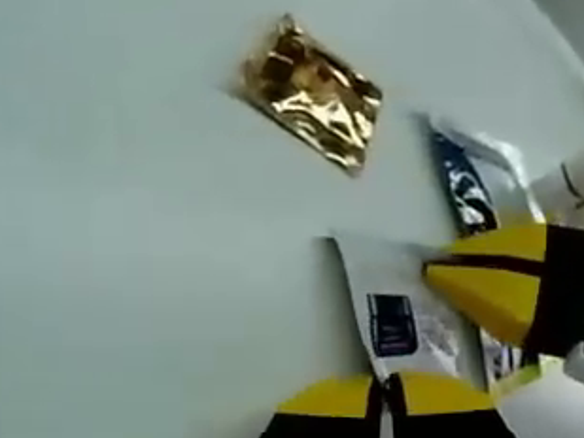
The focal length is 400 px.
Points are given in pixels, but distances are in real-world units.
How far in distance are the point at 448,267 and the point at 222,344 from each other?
3.61 inches

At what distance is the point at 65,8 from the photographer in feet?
0.363

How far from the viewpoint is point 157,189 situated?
0.111 m

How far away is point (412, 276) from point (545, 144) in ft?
0.921

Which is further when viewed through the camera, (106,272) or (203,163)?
(203,163)

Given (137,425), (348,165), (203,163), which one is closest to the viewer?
(137,425)

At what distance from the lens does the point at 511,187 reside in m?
0.230

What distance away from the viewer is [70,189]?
0.097 m

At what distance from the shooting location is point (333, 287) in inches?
5.16

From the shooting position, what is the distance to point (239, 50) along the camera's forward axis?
150 millimetres

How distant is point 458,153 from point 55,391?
0.213 metres

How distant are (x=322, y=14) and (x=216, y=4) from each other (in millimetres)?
66

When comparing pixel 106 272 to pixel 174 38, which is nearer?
pixel 106 272

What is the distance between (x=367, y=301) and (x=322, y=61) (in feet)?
0.360

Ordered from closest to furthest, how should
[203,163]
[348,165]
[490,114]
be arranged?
1. [203,163]
2. [348,165]
3. [490,114]

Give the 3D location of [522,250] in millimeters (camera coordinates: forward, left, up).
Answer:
(135, -88, -13)

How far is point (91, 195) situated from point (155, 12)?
3.09 inches

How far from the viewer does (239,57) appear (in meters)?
0.148

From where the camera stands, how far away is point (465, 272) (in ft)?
0.457

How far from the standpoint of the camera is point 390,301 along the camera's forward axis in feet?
0.461

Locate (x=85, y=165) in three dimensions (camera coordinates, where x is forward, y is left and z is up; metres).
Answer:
(0.101, 0.059, 0.014)

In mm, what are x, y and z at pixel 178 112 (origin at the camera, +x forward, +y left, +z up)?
(124, 38, 34)

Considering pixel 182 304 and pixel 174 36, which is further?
pixel 174 36
